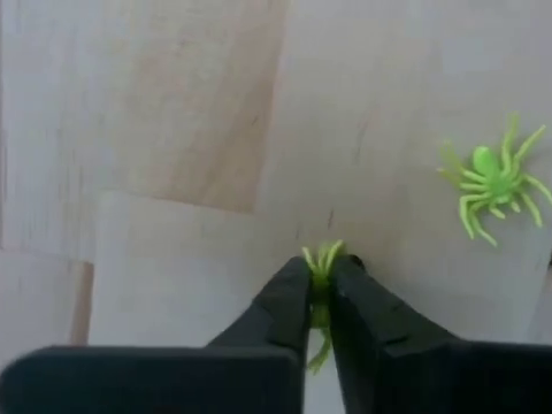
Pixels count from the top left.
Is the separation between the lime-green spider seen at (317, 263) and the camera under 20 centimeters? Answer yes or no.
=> Yes
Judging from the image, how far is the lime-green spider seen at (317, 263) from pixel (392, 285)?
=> 2.3 centimeters
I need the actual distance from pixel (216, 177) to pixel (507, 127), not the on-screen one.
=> 7.9 centimeters
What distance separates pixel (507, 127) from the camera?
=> 9.7 centimeters
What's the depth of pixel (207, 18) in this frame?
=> 9.6 centimeters
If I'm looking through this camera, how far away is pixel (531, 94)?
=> 9.5 centimeters
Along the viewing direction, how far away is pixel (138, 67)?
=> 9.9 centimeters
